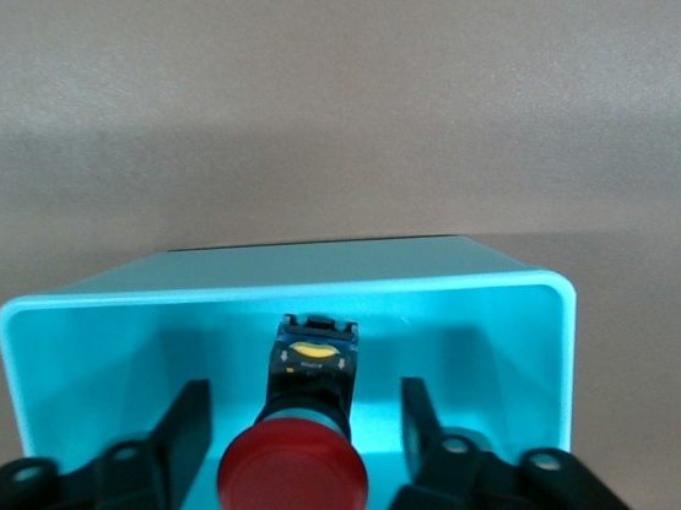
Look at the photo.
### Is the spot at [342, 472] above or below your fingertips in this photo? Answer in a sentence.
In the photo, the spot at [342, 472] is below the fingertips.

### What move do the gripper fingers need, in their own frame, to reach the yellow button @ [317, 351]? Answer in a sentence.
I'd say 0.2 inches to the right, 0.9 inches up and 0.5 inches back.

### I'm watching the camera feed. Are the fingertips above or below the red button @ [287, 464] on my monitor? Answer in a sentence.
The fingertips appear above the red button @ [287, 464] in the image.

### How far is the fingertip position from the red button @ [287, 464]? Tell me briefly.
roughly 2.1 inches

